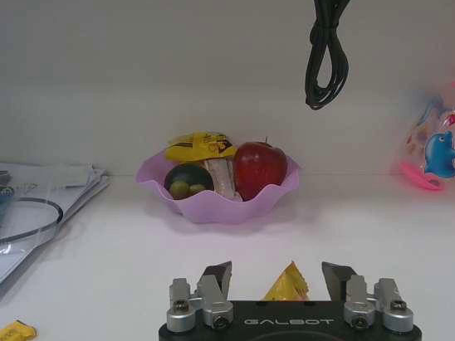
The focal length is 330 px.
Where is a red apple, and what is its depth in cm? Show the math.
Location: (258, 167)
Edges: (234, 173), (287, 167)
Apparent size = √((287 − 234)² + (173 − 167)²) = 53 px
True size ≈ 7.3 cm
Depth = focal length × true size / apparent size = 330 × 7.3 / 53 = 45.5 cm
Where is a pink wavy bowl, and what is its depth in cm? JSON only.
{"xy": [219, 201], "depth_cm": 36.4}
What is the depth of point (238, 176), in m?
0.44
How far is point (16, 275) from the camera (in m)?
0.30
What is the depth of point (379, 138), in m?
0.56
